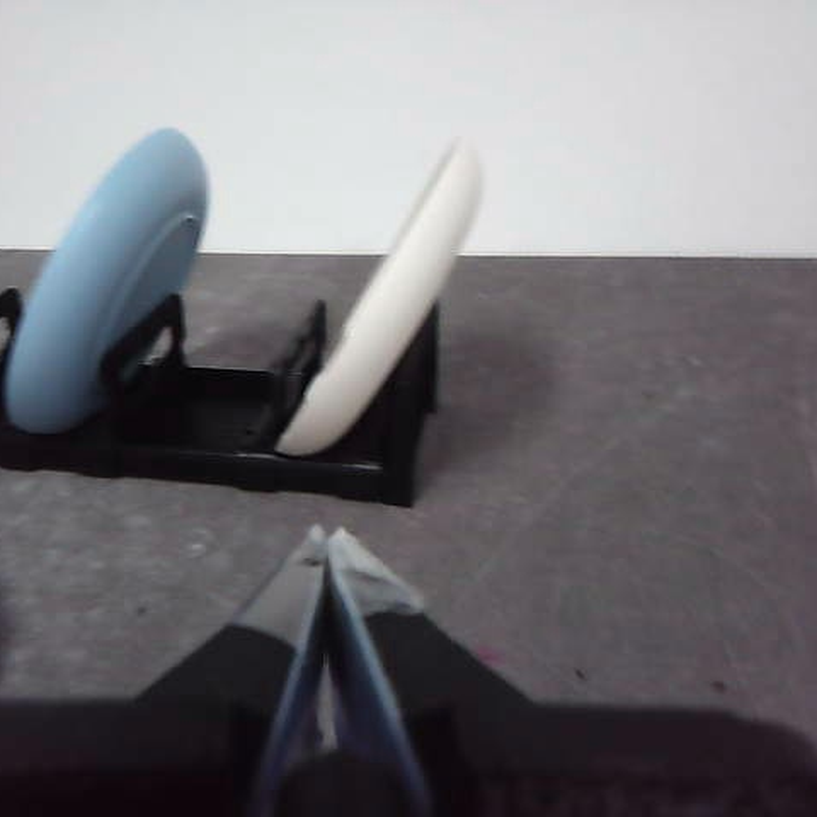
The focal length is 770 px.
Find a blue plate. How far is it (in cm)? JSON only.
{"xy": [123, 256], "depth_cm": 36.8}
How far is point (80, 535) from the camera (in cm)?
41.6
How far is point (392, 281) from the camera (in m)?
0.330
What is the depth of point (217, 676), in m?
0.084
